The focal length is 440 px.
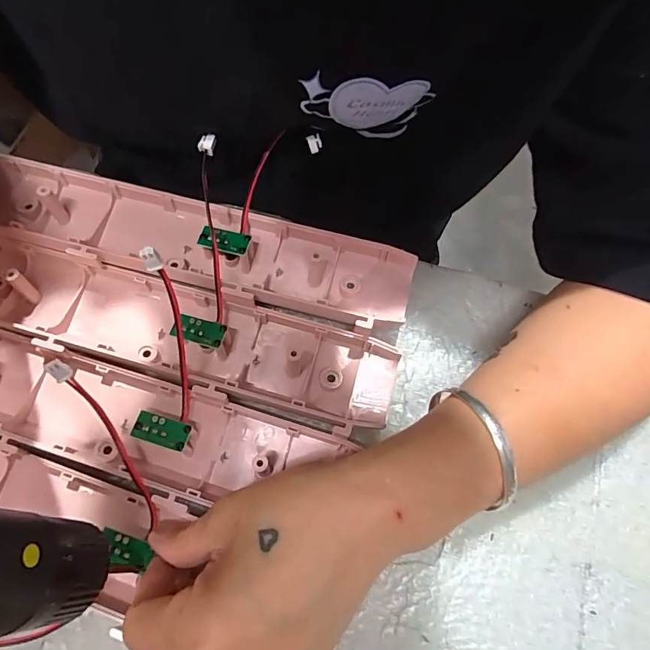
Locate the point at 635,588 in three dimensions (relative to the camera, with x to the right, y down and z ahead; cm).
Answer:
(15.9, 13.5, 22.6)

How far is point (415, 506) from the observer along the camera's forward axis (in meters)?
0.17

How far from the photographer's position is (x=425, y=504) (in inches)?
6.78

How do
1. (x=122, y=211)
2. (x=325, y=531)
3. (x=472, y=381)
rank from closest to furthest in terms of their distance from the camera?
(x=325, y=531), (x=472, y=381), (x=122, y=211)

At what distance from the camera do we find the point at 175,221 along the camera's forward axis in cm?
27.7

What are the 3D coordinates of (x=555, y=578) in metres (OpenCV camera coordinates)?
(0.119, 0.131, 0.228)

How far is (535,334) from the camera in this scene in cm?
20.6

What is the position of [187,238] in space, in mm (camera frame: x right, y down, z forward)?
(-86, -54, 272)

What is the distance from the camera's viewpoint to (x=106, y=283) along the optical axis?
26.8 centimetres

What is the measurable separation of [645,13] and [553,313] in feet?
0.49

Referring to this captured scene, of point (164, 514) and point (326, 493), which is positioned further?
point (164, 514)

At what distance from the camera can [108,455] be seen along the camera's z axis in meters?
0.23

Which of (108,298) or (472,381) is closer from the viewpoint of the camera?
(472,381)

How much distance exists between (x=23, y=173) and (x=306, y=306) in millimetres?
206

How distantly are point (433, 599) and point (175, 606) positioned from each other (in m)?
0.14

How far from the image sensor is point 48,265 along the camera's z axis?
0.27m

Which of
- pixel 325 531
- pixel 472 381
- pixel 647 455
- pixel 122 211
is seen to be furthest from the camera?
pixel 122 211

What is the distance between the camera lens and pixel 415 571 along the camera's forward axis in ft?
0.75

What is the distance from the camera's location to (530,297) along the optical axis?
26.6 centimetres

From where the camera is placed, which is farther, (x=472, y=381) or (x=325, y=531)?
(x=472, y=381)

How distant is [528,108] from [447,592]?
0.902ft

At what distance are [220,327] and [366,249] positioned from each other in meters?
0.10

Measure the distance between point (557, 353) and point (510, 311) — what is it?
7.6 centimetres
